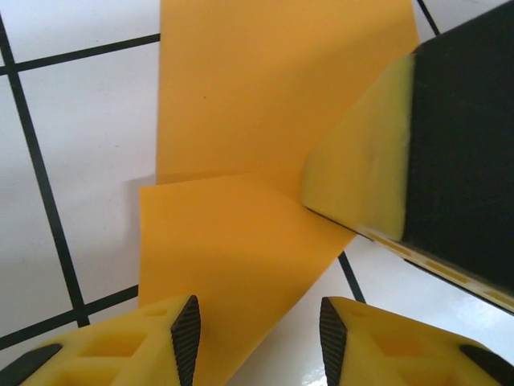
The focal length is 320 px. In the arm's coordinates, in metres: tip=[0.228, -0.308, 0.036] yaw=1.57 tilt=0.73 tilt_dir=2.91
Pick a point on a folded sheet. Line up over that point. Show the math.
Folded sheet: pixel (242, 144)
Spot straight below the gripper: (246, 303)
Error right in the image ≈ -0.002 m
Error up in the image ≈ 0.064 m
Image right, in the arm's axes = (cos(yaw), sin(yaw)) = (cos(1.57), sin(1.57)) = (0.001, 1.000)
Image up, in the arm's axes = (-sin(yaw), cos(yaw)) = (-1.000, 0.001)
Move = error right × image right + error up × image up = -0.002 × (0.001, 1.000) + 0.064 × (-1.000, 0.001) = (-0.064, -0.002) m
New position = tip + move = (0.228, -0.308) + (-0.064, -0.002) = (0.164, -0.310) m
Length of the move = √((-0.064)² + (-0.002)²) = 0.064 m
Lined up to begin with (within 0.02 m)? 0.064 ≥ 0.02, so no
